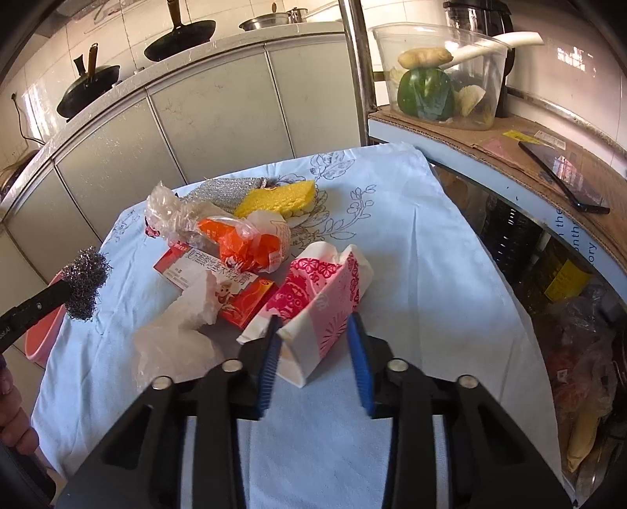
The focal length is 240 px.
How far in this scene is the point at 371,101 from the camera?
35.0 cm

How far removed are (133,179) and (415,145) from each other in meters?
0.783

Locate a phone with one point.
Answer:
(564, 176)

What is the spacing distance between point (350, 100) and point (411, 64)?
0.668 meters

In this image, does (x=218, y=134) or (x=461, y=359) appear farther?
(x=218, y=134)

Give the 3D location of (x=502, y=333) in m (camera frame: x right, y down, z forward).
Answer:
(0.120, 0.047, 0.113)

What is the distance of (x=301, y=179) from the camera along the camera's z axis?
28.5 centimetres

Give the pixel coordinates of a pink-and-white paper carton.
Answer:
(321, 309)

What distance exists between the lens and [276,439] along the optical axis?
10.9 centimetres

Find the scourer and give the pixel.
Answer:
(84, 284)

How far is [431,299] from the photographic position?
0.151 m

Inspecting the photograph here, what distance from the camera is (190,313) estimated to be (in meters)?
0.142

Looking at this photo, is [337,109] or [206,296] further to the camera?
[337,109]

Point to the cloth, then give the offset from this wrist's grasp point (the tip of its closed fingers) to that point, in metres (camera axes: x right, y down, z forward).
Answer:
(412,274), offset (0.072, -0.025, 0.041)

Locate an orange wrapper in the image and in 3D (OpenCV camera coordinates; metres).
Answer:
(243, 247), at (-0.046, -0.008, 0.153)

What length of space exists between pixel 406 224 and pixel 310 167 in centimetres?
15.5

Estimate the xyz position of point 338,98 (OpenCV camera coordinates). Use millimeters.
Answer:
(94, -612, 771)

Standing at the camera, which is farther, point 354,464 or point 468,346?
point 468,346

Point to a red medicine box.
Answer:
[220,282]

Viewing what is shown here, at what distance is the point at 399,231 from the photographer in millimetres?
202

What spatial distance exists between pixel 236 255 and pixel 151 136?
68.6cm

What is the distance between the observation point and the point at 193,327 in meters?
0.143

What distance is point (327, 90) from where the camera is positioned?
73.0 cm
